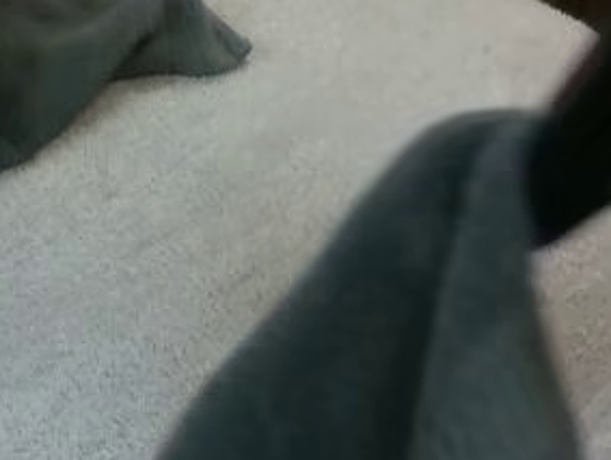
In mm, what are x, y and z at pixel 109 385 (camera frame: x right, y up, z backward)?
(-74, -58, -492)

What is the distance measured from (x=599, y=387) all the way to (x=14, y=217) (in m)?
0.249

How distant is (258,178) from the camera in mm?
585

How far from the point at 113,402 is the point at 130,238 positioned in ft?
0.292

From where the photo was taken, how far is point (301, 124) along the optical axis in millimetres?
615

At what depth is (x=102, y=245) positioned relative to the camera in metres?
0.546

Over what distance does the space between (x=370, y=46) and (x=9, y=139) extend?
0.187m

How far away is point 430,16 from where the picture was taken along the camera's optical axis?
0.686 meters

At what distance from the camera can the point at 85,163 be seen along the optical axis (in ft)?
1.913

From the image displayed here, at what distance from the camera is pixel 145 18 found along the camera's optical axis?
0.648 metres

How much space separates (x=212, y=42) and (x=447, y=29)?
12.0 cm

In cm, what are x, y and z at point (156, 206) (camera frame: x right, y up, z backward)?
(-6.4, 1.0, -56.7)

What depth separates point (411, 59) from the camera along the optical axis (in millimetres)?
658

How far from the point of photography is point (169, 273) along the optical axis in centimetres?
53.7

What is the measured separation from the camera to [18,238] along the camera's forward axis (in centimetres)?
54.5

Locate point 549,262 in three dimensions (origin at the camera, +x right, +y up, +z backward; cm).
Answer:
(10.2, -1.4, -56.0)
